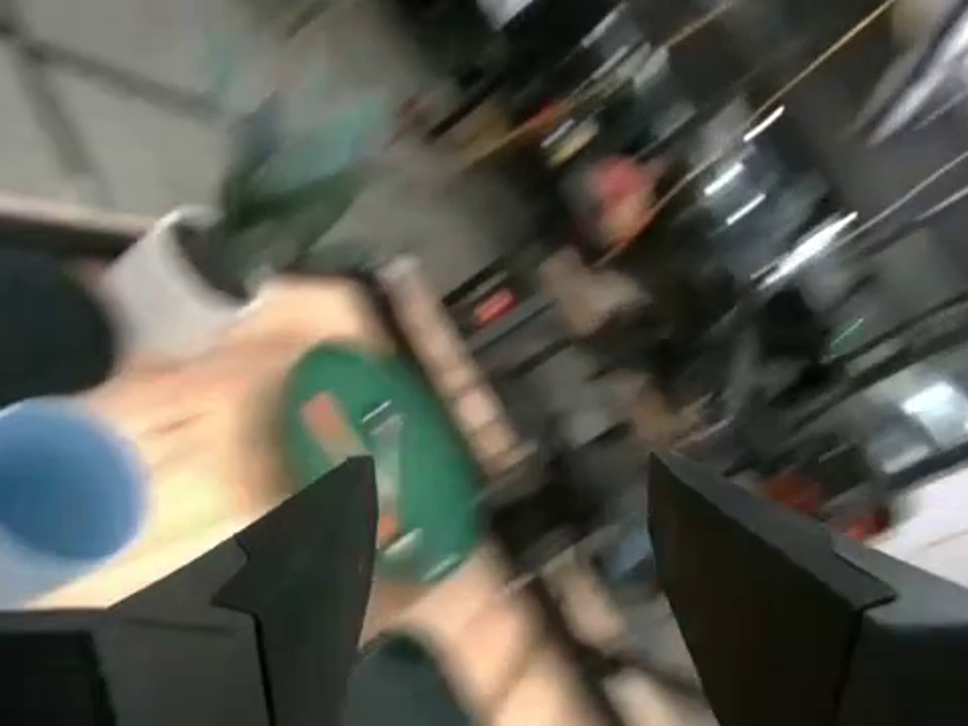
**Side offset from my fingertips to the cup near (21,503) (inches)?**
Estimate: 8 in to the left.

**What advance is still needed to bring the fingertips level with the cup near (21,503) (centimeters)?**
Close to 16 cm.

